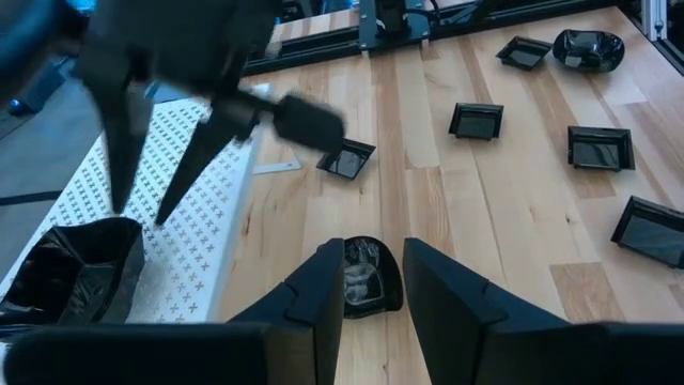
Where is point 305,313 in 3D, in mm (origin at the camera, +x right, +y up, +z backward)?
(-7, -21, -62)

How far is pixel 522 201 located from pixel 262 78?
519 mm

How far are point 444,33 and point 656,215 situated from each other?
0.434m

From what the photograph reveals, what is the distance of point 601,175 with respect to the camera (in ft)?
1.270

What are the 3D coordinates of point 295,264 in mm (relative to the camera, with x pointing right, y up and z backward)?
(-58, -81, -410)

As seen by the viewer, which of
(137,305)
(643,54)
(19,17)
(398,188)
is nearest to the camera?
(19,17)

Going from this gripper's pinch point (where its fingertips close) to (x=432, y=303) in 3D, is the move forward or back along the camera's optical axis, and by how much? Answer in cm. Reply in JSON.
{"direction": "back", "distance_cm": 2.9}

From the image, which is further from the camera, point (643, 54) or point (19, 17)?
point (643, 54)

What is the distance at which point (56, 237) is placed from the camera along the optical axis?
269 mm

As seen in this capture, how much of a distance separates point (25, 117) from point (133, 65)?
11.634 feet

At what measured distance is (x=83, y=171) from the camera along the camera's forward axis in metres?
0.381

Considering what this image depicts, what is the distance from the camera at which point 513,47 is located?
53.9 cm

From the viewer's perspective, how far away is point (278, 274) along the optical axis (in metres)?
0.408

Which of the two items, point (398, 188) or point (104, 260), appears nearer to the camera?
point (104, 260)

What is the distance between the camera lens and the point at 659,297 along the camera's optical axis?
30.3 cm

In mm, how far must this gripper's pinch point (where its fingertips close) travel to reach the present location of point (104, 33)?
170

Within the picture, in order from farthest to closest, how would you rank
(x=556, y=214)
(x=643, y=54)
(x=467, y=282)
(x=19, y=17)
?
(x=643, y=54) > (x=556, y=214) > (x=19, y=17) > (x=467, y=282)

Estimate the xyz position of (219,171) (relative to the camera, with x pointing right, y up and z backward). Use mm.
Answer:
(-119, 23, -330)

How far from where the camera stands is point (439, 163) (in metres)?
0.452

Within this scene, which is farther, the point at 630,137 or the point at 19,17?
the point at 630,137

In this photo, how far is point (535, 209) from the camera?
0.381m

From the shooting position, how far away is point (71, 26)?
0.173 meters

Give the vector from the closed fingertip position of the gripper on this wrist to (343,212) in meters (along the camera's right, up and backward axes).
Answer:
(-0.011, -0.001, -0.330)

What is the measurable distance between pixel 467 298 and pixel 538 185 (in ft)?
1.275

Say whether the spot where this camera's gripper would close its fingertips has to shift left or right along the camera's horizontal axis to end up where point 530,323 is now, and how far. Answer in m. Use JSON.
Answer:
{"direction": "right", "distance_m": 0.021}

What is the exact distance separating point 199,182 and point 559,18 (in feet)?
2.066

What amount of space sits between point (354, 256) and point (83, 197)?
0.287 meters
